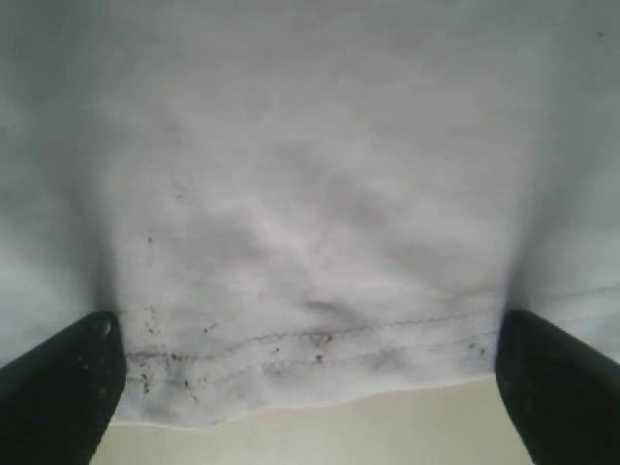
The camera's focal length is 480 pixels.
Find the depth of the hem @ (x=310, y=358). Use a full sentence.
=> Looking through the camera, the hem @ (x=310, y=358) is about 12.4 centimetres away.
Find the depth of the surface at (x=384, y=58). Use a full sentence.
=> Looking through the camera, the surface at (x=384, y=58) is about 10.8 centimetres away.
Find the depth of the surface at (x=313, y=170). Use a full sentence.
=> Looking through the camera, the surface at (x=313, y=170) is about 11.4 centimetres away.
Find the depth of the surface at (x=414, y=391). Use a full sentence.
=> Looking through the camera, the surface at (x=414, y=391) is about 12.9 centimetres away.
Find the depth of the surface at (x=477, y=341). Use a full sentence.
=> Looking through the camera, the surface at (x=477, y=341) is about 12.4 centimetres away.
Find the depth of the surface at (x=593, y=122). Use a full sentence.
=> Looking through the camera, the surface at (x=593, y=122) is about 11.2 centimetres away.
